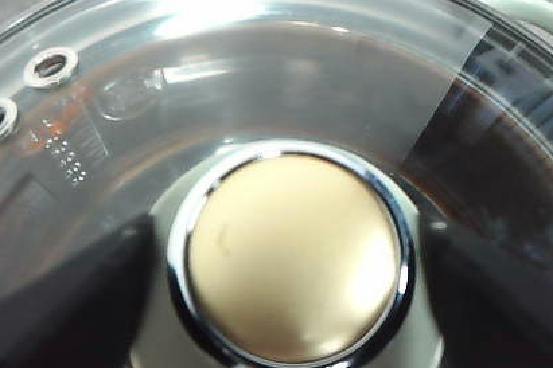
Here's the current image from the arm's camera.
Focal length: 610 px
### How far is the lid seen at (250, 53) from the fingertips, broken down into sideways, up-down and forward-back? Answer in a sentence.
Move 1.2 cm to the left, 1.5 cm up and 9.0 cm forward.

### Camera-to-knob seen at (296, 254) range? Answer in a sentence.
The camera is 10.9 cm from the knob seen at (296, 254).

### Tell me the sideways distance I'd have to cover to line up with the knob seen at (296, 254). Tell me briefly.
From here, 0.2 cm to the right.

